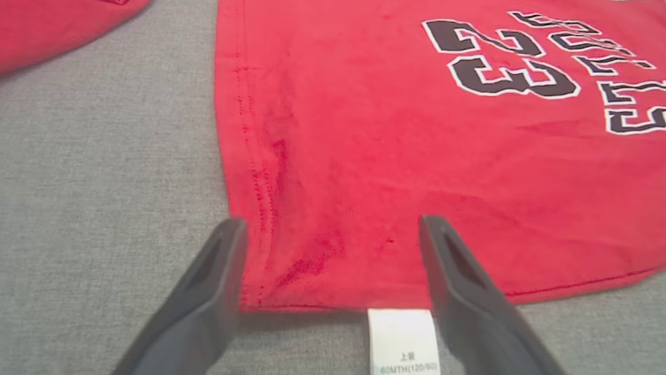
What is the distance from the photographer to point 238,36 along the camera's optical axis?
26.5cm

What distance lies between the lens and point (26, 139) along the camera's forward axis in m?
0.198

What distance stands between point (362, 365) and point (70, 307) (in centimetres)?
10.4

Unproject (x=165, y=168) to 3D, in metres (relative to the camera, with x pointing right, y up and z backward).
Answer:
(-0.074, 0.008, -0.194)

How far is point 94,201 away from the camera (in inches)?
7.11

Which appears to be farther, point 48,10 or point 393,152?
point 48,10

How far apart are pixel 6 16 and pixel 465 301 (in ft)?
0.869

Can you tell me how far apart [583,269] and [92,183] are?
0.210 meters

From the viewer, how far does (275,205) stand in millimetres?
181

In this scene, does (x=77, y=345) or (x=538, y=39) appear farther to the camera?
(x=538, y=39)

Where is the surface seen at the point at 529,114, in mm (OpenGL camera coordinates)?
(109, 41, -240)

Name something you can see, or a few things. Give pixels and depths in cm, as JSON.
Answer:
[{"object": "white label", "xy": [403, 356], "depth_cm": 15.5}]

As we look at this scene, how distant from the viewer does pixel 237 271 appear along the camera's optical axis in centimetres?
9.3

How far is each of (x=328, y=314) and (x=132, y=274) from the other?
7.4 cm

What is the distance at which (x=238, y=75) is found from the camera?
0.780 ft

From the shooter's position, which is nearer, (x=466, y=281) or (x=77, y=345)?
(x=466, y=281)

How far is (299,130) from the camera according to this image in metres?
0.208

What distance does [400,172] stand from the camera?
0.202 metres
